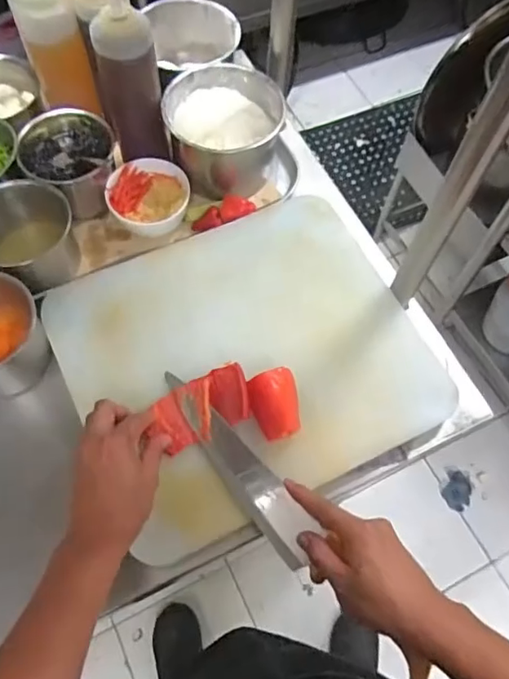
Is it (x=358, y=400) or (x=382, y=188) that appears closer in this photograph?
(x=358, y=400)

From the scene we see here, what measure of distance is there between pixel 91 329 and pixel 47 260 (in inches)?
3.83

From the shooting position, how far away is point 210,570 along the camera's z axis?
1317 mm

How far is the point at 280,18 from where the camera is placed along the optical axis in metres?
0.651

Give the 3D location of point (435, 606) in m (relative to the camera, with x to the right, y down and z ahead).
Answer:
(0.145, 0.214, 0.427)

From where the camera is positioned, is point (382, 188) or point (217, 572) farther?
point (382, 188)

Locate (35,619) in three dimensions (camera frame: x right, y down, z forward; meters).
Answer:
(-0.158, 0.202, 0.385)

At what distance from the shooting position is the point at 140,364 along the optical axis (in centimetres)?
60.1

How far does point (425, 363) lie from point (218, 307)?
0.251m

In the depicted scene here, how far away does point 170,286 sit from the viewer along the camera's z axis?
644 mm

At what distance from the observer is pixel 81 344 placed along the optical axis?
606 millimetres

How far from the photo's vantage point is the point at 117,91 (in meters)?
0.627

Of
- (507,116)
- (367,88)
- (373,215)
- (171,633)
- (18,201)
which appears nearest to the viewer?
(507,116)

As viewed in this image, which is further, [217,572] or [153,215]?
[217,572]

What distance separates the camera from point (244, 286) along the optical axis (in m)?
0.651

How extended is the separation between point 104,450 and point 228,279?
0.890 ft

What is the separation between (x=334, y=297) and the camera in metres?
0.645

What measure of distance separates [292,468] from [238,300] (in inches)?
8.27

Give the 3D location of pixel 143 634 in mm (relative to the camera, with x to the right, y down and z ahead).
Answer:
(-265, 701, 1269)

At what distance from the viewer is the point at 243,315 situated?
63.3 centimetres

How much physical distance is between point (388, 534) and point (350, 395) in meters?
0.161

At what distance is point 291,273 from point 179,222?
0.540 feet

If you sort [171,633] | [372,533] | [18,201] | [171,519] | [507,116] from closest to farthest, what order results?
1. [507,116]
2. [372,533]
3. [171,519]
4. [18,201]
5. [171,633]
